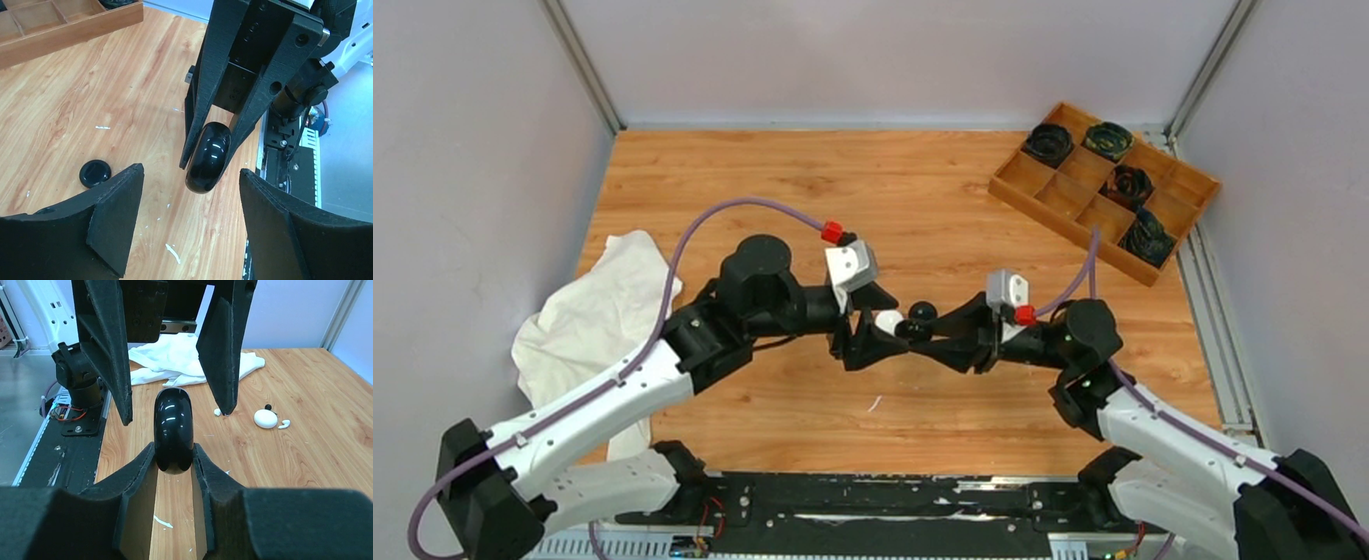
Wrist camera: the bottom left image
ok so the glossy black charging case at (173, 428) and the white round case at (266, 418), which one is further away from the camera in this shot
The white round case

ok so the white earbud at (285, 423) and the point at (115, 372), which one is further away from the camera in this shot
The white earbud at (285, 423)

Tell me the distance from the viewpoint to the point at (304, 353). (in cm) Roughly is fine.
76 cm

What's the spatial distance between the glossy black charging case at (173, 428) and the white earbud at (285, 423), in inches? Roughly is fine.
17 in

